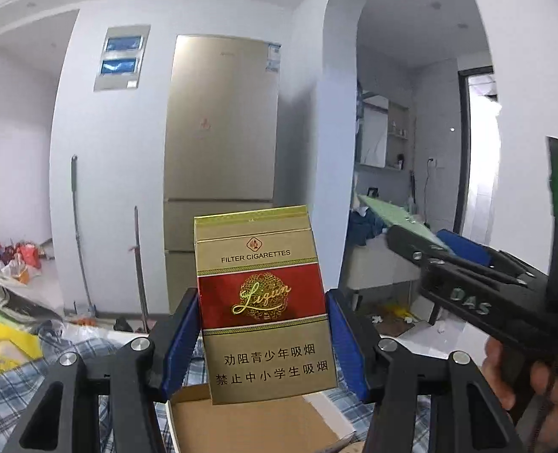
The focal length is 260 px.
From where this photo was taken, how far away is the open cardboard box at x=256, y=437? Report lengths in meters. 0.304 m.
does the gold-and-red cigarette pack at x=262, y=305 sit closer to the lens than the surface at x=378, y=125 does Yes.
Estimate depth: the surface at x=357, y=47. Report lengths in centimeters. 175.8 cm.
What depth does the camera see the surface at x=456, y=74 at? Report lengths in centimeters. 153.2 cm.
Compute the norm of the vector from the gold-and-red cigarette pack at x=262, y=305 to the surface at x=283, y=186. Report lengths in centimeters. 173.8 cm.
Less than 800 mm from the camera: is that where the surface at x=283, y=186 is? No.
